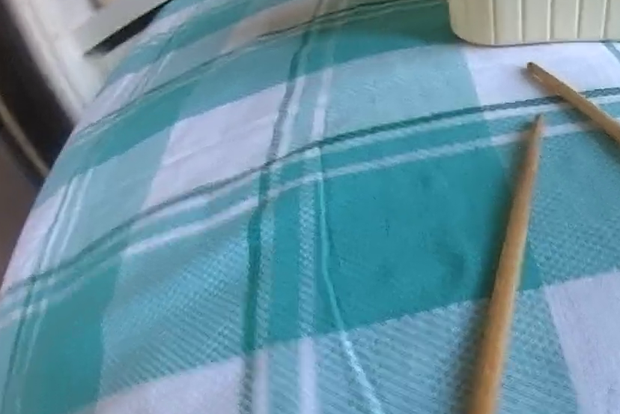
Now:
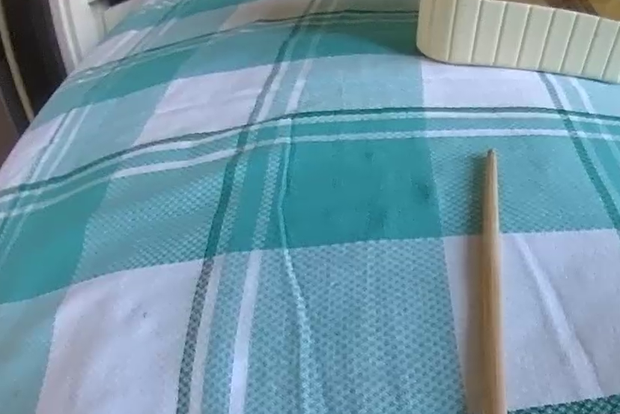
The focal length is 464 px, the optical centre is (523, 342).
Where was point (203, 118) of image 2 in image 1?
[215, 163]
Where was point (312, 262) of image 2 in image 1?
[381, 347]
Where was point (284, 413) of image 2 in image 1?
out of view
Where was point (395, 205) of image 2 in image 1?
[472, 247]
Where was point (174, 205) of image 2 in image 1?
[196, 285]
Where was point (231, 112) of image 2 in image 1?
[247, 149]
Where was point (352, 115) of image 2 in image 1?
[393, 131]
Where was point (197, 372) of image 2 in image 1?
out of view
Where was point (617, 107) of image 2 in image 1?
out of view
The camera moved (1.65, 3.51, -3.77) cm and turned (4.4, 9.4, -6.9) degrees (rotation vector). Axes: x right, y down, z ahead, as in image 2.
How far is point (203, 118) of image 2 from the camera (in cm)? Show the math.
In image 1: (215, 163)
Lens distortion: too large to triangulate
Depth ~ 19.4 cm
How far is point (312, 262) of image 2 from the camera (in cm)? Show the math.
In image 1: (381, 347)
Lens distortion: too large to triangulate
Depth ~ 16.1 cm
